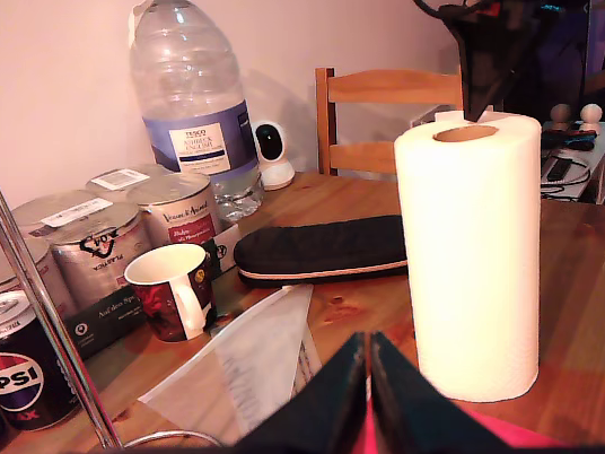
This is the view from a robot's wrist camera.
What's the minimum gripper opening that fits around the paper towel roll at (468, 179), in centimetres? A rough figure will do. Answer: approximately 10 cm
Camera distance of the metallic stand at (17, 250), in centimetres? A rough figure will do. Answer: approximately 28 cm
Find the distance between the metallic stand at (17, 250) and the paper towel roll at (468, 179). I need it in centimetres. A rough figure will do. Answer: approximately 26 cm
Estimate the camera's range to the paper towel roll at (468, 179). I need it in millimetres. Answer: approximately 330 mm
